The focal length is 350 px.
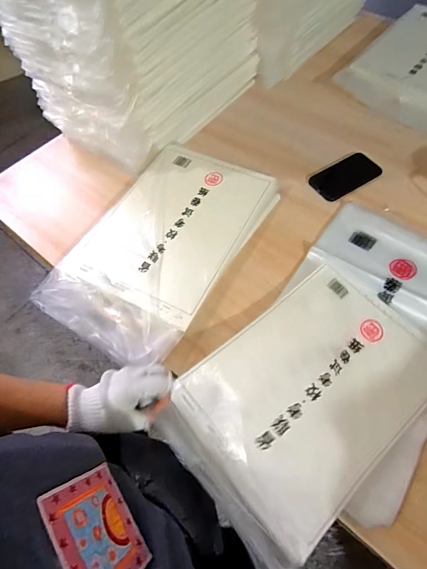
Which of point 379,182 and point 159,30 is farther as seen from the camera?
point 379,182

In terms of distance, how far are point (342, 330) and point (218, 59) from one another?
0.65 meters

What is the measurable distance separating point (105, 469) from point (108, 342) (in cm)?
30.0

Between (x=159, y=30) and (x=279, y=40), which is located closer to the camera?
(x=159, y=30)

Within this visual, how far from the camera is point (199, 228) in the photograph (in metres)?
0.68

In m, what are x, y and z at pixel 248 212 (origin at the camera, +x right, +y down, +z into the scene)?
(0.071, -0.143, 0.691)

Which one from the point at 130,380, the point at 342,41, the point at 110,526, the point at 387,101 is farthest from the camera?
the point at 342,41

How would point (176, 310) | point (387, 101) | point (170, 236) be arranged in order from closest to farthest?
point (176, 310), point (170, 236), point (387, 101)

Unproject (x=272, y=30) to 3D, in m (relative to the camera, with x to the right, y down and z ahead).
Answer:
(0.138, -0.594, 0.809)

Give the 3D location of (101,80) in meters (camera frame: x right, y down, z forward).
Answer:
(-0.182, -0.331, 0.563)

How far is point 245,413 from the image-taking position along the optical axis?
488 mm

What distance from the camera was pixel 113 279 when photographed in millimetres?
618

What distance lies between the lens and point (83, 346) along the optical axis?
4.792ft

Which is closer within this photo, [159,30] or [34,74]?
[159,30]

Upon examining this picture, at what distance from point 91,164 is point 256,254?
464mm

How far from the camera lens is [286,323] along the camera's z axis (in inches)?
22.64

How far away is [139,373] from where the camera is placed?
1.444 ft

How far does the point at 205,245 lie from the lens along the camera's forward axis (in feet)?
2.15

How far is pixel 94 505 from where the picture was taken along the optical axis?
0.26 meters

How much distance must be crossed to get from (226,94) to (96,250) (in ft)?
1.77

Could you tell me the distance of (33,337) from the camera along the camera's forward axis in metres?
1.51

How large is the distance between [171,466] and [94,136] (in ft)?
2.17

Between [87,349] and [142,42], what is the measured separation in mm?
1179
